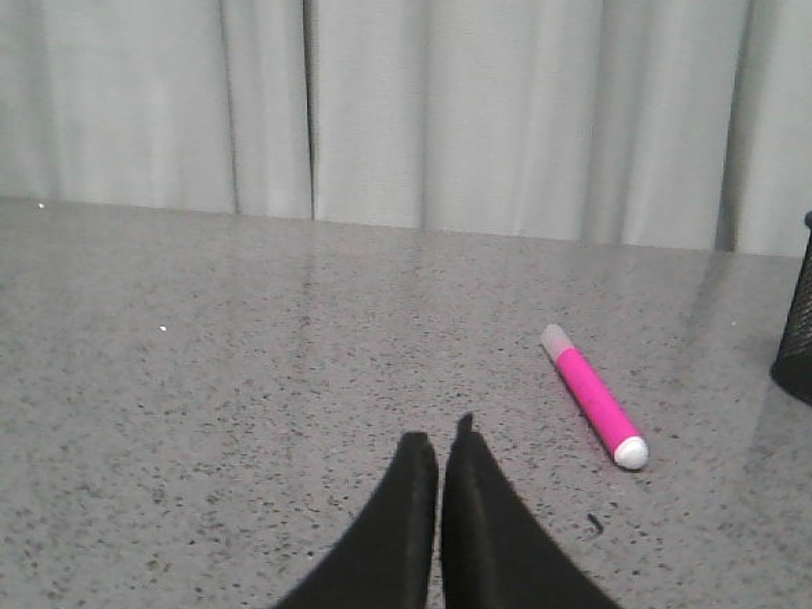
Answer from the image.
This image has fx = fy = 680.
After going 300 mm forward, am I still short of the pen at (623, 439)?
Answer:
No
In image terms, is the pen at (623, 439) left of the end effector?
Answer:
No
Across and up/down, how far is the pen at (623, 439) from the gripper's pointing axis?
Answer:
83 mm right; 99 mm down
